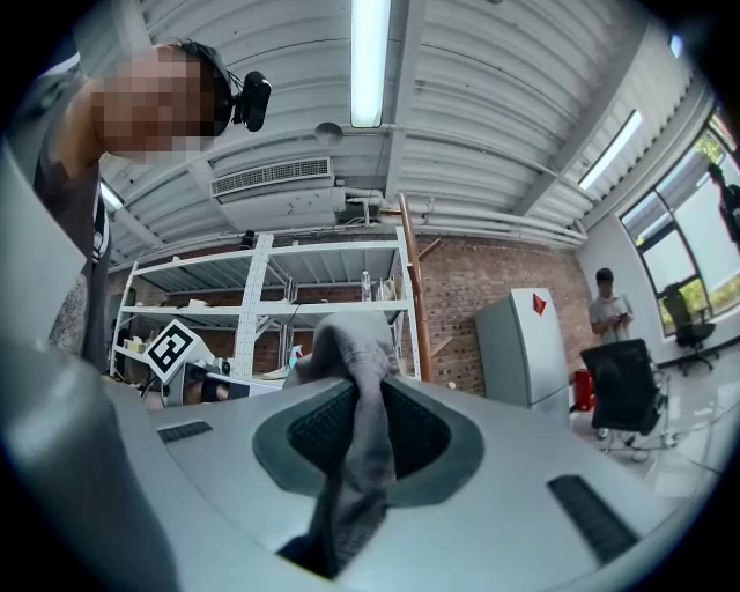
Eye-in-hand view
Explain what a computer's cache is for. A cache keeps frequently used data close at hand so it can be accessed faster.
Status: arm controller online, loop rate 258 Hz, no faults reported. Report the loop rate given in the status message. 258 Hz
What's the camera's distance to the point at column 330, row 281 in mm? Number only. 1673
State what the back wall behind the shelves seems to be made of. It seems to be made of brick.
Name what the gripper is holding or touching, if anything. A grey cloth
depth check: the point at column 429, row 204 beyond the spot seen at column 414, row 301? yes
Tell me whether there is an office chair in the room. Yes, there is a black office chair on the right.
